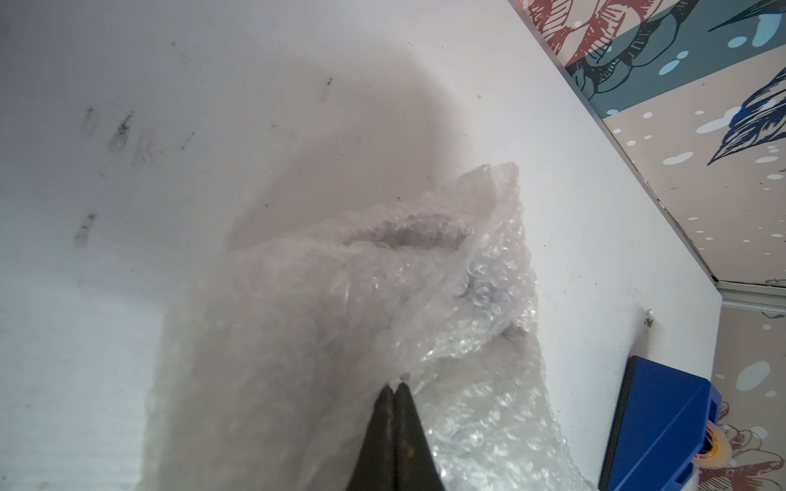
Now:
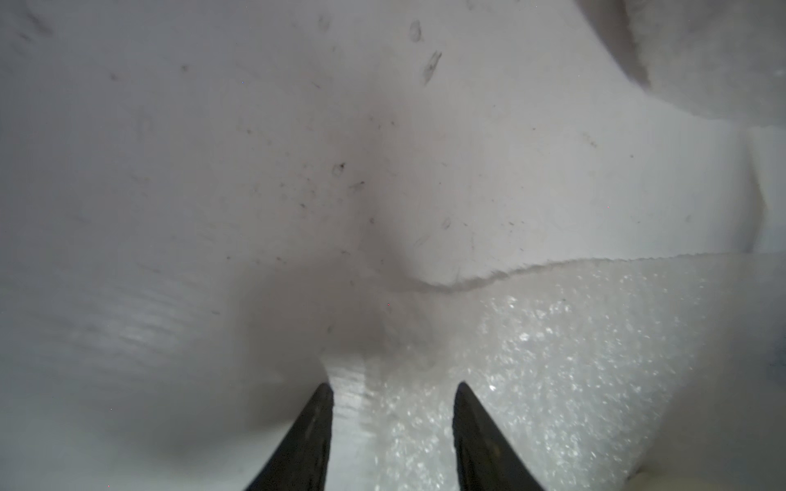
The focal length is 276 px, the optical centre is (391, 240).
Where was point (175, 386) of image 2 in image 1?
out of view
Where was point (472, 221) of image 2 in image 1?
out of view
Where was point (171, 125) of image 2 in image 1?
out of view
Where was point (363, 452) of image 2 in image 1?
out of view
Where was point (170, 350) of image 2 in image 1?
out of view
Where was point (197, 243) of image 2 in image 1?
out of view
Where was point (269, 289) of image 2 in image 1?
out of view
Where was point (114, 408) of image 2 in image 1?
out of view
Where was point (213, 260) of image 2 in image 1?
out of view
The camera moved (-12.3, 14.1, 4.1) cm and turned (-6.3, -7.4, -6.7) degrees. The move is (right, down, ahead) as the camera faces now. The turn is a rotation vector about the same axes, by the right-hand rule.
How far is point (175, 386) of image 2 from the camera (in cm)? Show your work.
Same point in image 1: out of view, so can't triangulate
Depth ≈ 7.8 cm
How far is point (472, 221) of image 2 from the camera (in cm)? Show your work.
Same point in image 1: out of view, so can't triangulate
Depth ≈ 10.4 cm
